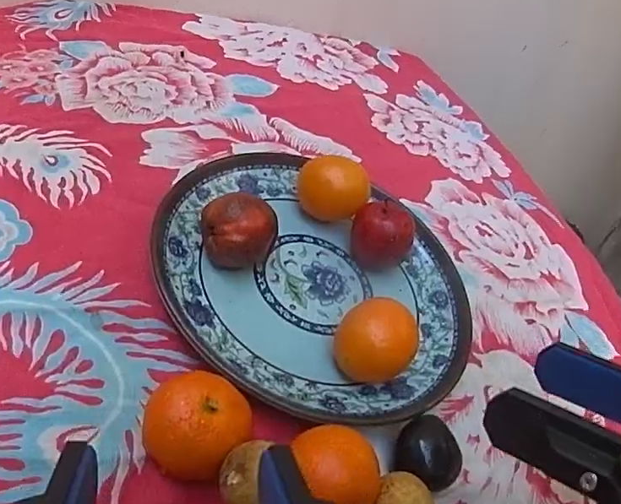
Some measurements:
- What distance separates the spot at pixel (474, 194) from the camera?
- 0.358 m.
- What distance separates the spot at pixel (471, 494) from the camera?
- 0.189 m.
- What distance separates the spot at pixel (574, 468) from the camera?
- 0.117 m.
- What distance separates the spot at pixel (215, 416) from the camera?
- 0.144 m.
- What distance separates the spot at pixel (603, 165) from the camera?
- 0.845 m.
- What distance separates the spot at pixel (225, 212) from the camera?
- 0.203 m.
